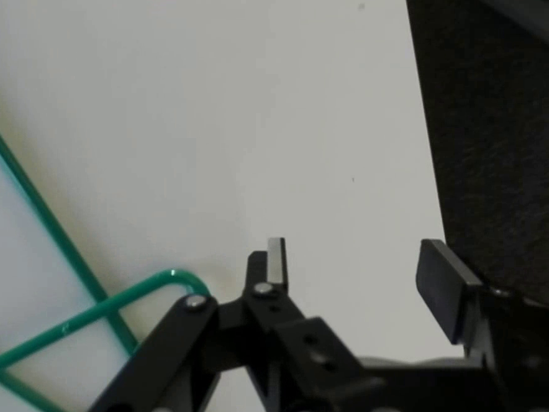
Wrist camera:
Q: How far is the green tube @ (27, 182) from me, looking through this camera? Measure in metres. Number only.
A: 0.254
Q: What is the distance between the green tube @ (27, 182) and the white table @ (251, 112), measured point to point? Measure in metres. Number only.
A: 0.141
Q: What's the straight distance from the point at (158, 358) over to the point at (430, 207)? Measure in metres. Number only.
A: 0.206
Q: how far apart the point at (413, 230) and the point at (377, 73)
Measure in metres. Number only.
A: 0.097
